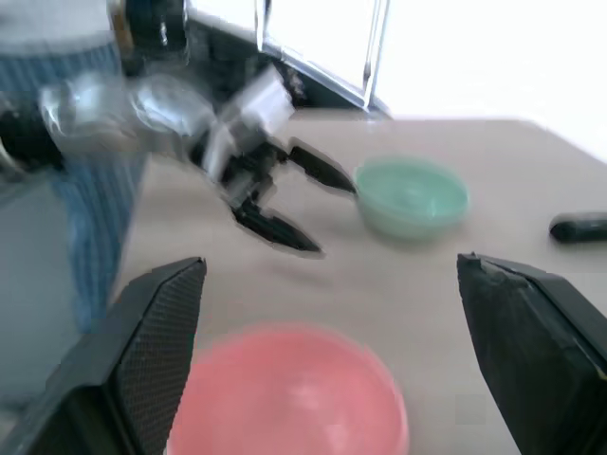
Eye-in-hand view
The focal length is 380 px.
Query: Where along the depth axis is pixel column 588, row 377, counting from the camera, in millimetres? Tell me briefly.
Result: About 57 mm from the camera.
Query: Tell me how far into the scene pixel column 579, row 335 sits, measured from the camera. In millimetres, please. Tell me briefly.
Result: Estimated at 62 mm.
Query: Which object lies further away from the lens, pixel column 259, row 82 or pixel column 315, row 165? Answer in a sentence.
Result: My answer is pixel column 315, row 165.
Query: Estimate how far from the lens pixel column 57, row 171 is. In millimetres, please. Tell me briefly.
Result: Maybe 346 mm.
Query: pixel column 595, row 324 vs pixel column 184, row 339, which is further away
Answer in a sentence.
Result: That would be pixel column 184, row 339.
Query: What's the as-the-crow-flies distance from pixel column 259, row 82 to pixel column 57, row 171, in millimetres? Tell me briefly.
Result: Roughly 209 mm in a straight line.
